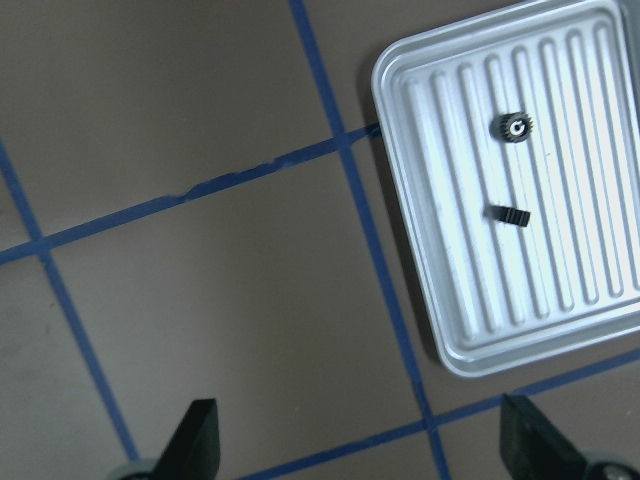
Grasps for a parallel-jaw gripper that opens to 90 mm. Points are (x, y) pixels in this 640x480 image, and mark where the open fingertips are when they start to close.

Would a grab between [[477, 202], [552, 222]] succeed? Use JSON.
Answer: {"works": true}

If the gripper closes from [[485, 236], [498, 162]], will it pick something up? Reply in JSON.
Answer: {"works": false, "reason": "misses"}

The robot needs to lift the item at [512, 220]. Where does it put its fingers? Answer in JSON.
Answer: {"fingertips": [[507, 237], [520, 194]]}

